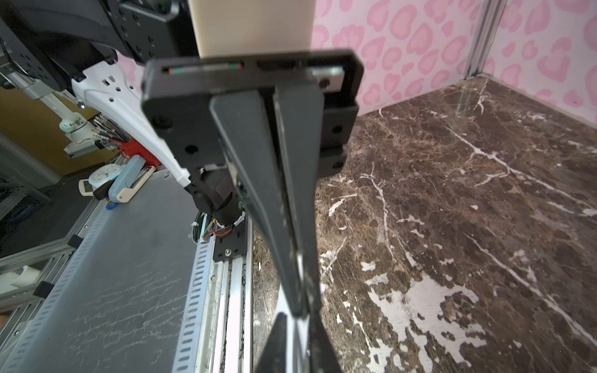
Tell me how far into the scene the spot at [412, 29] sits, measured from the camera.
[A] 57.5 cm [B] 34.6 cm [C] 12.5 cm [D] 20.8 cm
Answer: A
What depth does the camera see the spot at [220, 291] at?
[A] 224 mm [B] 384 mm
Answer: B
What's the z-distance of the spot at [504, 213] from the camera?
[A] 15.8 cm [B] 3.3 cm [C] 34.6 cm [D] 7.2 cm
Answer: C
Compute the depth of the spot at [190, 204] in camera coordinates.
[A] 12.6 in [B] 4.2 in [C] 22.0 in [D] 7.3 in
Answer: C
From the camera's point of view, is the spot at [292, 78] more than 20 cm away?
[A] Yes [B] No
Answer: B
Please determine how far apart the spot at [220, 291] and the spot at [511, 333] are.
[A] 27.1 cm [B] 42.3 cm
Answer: B
